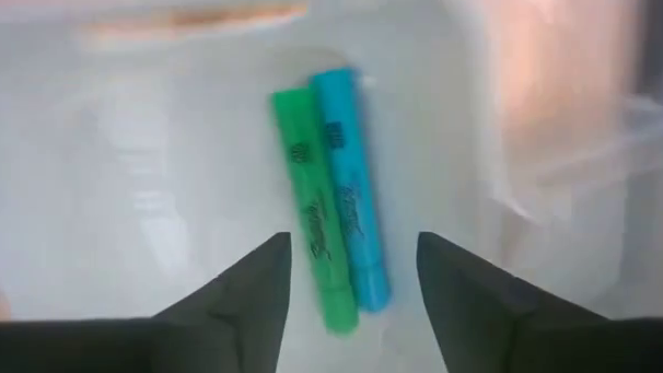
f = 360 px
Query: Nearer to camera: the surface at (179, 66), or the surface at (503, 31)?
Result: the surface at (179, 66)
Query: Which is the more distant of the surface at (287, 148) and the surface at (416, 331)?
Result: the surface at (416, 331)
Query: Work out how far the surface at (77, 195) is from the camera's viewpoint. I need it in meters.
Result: ~0.140 m
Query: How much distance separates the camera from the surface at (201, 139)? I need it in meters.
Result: ~0.153 m
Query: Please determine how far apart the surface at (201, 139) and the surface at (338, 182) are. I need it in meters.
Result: ~0.062 m
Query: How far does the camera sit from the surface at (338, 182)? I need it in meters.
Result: ~0.157 m
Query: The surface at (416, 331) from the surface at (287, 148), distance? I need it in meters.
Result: ~0.140 m
